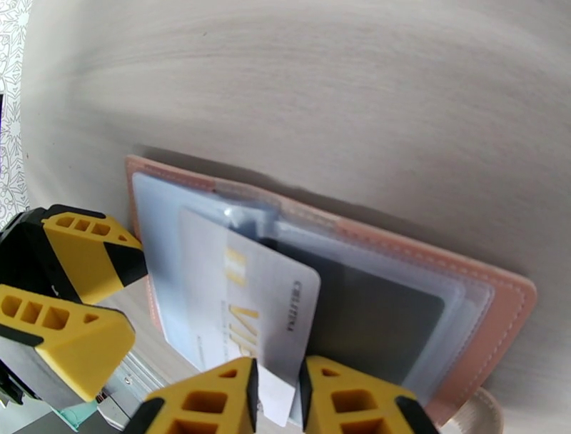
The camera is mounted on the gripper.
(1) which direction should the robot hand go, and how much, to face the white card at x=250, y=297 straight on
Report lengths in metres.
Solution: left 0.012 m, up 0.024 m
(2) What side-to-side motion aligns the claw with the card holder at x=496, y=297? Report lengths in metres.
Solution: right 0.050 m
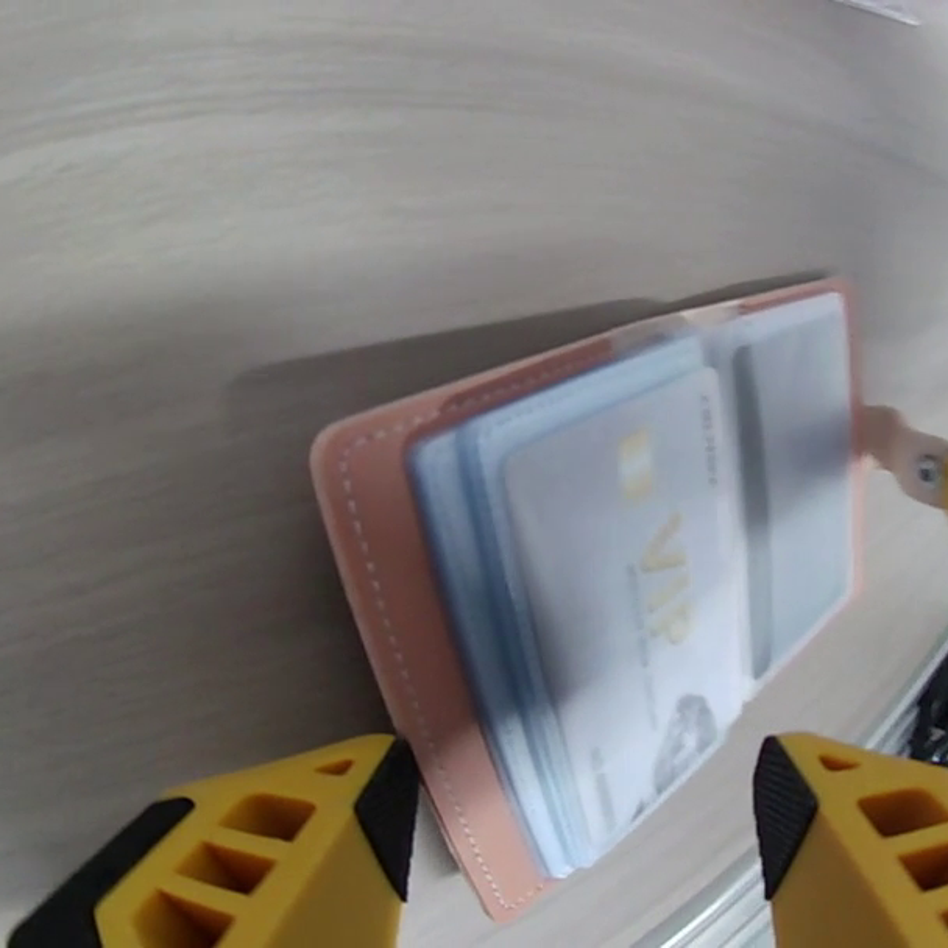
(3) which direction should the robot hand go, and how much, to face the white credit card at x=622, y=509 straight on
Report lengths in metres.
Solution: right 0.008 m, up 0.027 m
